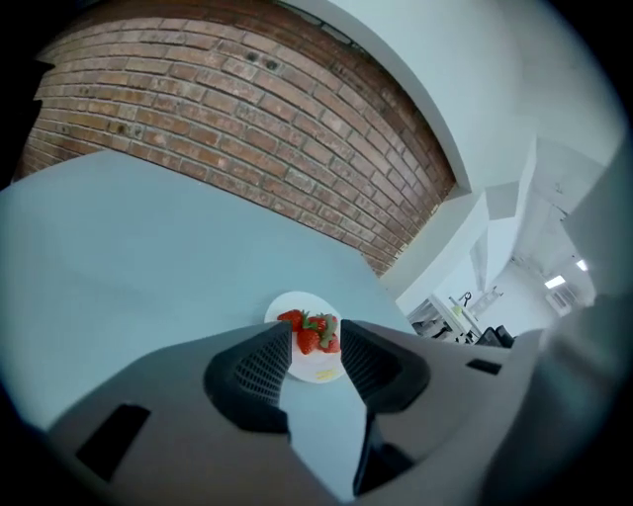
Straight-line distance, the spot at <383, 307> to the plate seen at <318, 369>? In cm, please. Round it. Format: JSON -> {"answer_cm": 32}
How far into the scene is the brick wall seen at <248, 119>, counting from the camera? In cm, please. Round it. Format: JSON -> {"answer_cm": 34}
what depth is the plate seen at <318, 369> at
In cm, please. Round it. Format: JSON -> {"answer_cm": 16}
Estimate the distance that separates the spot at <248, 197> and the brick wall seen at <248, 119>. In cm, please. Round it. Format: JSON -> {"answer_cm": 25}
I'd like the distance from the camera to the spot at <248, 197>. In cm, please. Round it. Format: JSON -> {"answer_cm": 48}
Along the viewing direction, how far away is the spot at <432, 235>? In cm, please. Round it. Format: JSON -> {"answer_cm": 74}
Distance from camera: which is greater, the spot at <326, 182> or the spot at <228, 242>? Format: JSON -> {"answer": "spot at <326, 182>"}
